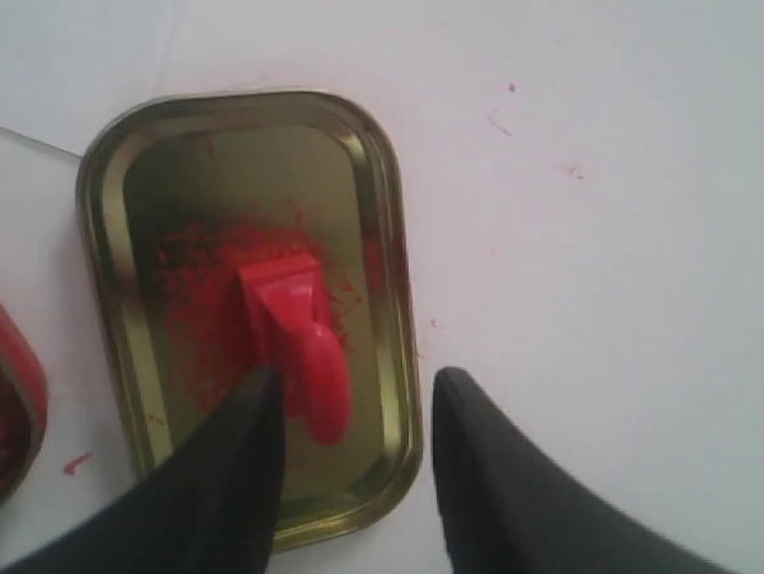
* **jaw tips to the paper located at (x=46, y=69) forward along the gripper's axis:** 7.2 centimetres.
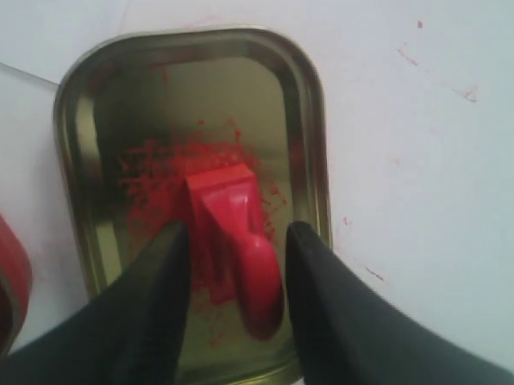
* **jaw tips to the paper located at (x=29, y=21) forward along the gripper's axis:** 4.0 centimetres.
